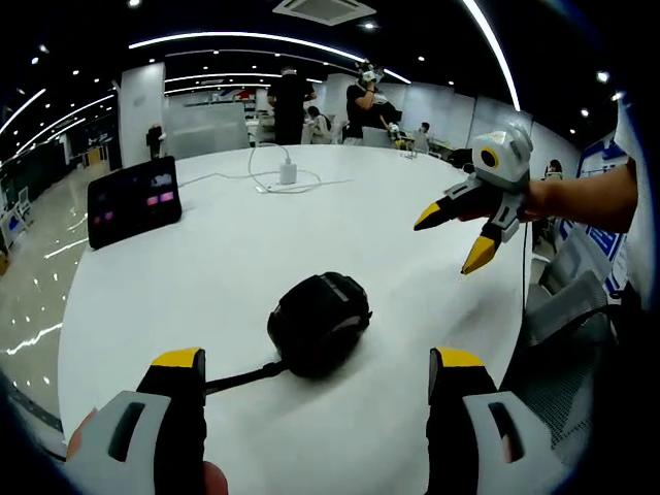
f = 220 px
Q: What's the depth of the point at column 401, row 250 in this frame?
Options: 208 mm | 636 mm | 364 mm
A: 364 mm
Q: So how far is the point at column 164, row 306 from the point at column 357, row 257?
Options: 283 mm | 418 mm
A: 283 mm
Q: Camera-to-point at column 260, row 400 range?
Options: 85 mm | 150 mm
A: 150 mm
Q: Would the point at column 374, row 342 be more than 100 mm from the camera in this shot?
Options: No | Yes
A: Yes
